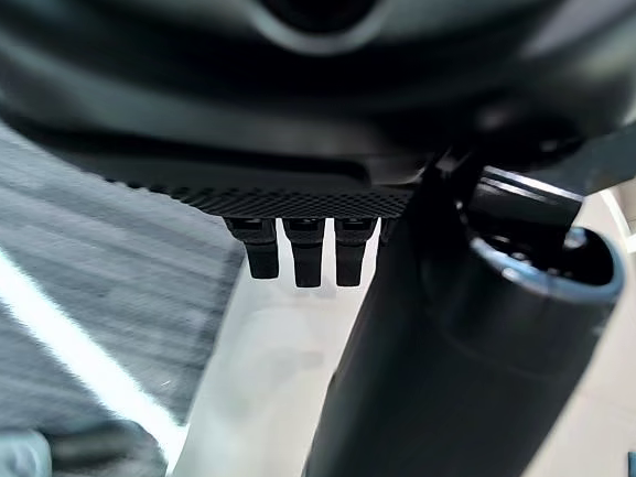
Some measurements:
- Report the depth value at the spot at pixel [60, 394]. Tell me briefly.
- It's about 57.2cm away.
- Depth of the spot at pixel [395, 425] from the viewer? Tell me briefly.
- The depth is 7.4cm.
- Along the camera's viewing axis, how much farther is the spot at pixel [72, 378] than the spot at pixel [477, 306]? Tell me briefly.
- It's 53.0cm deeper.
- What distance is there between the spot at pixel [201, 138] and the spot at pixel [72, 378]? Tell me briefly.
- Estimated: 70.4cm.
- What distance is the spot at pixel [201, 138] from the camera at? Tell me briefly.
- Roughly 6.2cm from the viewpoint.
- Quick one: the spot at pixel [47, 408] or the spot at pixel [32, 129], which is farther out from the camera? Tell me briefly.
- It would be the spot at pixel [47, 408].
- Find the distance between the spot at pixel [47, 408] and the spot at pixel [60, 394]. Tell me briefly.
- About 2.3cm.
